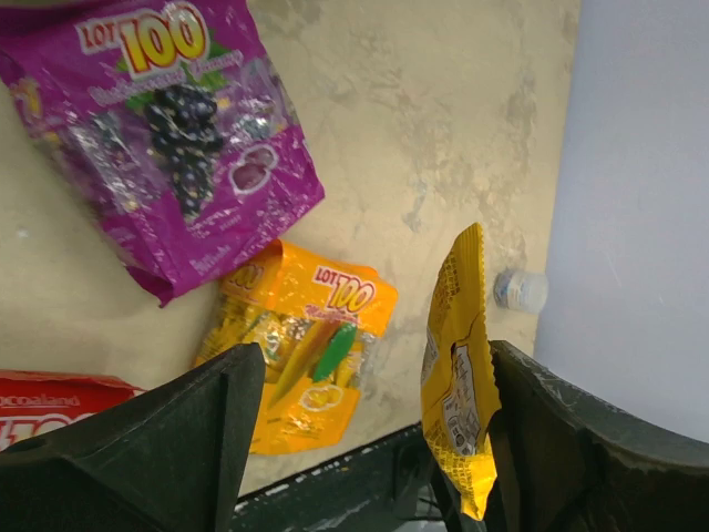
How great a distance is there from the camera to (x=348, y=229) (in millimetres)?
455

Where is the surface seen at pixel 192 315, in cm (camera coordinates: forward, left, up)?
(36.3, 11.9, -3.7)

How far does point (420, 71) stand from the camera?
0.486m

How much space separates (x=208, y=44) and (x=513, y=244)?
0.516 m

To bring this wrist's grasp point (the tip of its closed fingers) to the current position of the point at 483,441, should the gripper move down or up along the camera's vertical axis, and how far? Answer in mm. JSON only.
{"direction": "down", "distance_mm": 23}

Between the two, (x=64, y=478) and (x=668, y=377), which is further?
(x=668, y=377)

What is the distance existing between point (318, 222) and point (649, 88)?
58.1cm

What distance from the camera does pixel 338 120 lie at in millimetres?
426

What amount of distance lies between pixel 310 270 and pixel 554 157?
21.40 inches

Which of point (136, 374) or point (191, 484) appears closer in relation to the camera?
point (191, 484)

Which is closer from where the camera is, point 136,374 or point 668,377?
point 136,374

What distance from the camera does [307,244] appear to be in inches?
16.72

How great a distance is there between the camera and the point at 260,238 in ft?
1.085

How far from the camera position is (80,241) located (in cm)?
30.6

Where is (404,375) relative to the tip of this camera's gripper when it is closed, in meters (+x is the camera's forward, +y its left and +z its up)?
(0.401, -0.053, -0.100)

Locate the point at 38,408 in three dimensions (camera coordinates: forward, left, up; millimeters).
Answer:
(244, 153, -69)

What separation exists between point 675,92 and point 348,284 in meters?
0.608

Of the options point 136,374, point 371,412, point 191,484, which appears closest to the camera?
point 191,484

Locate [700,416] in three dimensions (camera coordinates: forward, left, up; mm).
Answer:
(632, -497, -216)

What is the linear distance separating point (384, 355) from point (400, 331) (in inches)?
1.26

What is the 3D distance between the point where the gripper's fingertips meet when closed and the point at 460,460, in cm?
5.8

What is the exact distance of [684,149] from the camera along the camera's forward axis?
0.642 meters

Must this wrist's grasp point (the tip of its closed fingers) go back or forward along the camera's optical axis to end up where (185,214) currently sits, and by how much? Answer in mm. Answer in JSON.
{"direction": "forward", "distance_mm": 146}

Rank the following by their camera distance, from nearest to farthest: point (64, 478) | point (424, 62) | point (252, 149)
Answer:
1. point (64, 478)
2. point (252, 149)
3. point (424, 62)

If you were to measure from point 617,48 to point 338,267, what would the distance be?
64.3 cm

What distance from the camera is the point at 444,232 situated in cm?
56.0

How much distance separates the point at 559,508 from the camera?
0.251 feet
